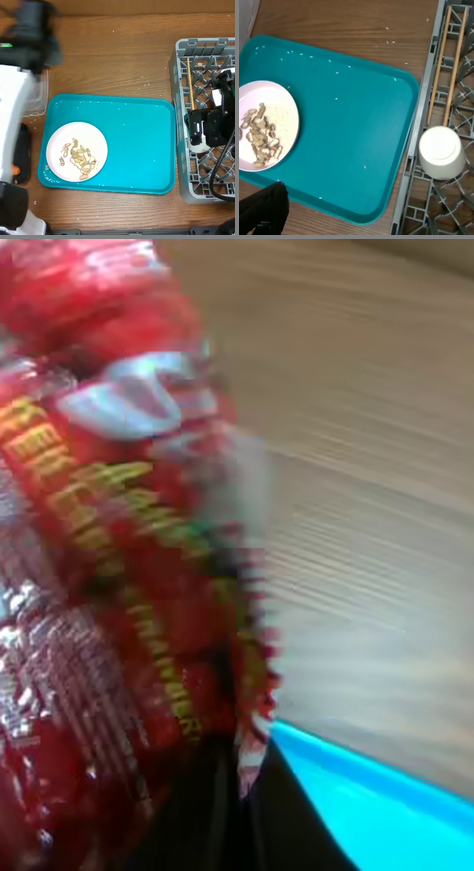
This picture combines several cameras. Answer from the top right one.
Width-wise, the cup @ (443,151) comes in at 6.2 cm.
